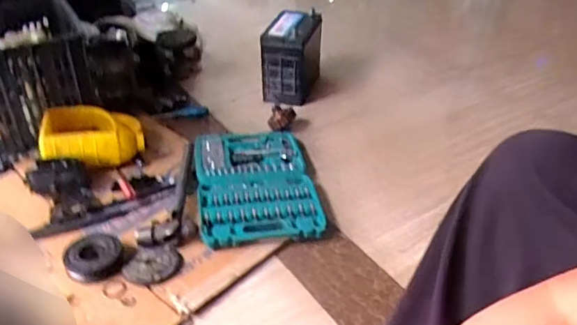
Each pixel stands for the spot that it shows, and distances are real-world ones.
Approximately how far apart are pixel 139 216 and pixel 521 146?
848 millimetres

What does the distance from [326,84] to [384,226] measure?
1.791ft

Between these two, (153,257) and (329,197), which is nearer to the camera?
(153,257)

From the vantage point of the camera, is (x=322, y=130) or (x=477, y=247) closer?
(x=477, y=247)

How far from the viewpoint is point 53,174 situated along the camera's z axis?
1.119m

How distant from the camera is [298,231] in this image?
104.2 centimetres

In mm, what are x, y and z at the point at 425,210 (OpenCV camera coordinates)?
(308, 109, 1174)

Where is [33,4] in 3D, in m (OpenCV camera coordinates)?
(-0.752, -0.466, 1.539)

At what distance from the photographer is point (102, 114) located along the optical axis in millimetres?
1270

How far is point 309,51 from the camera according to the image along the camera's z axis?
1402 mm

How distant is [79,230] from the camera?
105.4 cm

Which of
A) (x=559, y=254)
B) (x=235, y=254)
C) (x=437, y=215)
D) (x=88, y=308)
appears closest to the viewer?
(x=559, y=254)

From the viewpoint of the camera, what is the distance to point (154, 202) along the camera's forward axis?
112.7 cm

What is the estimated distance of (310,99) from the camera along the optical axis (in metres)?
1.499

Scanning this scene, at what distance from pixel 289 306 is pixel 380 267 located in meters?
0.204

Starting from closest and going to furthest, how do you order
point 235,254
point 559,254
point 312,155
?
1. point 559,254
2. point 235,254
3. point 312,155

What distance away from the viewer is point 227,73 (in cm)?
175.2

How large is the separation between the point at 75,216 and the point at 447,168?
904 mm

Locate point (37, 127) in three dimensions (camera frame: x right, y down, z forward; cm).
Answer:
(-61.9, -8.7, 129.0)

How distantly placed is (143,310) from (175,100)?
0.751 meters

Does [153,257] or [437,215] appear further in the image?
[437,215]

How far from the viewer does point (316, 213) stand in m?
1.091

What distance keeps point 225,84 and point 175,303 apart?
99.4cm
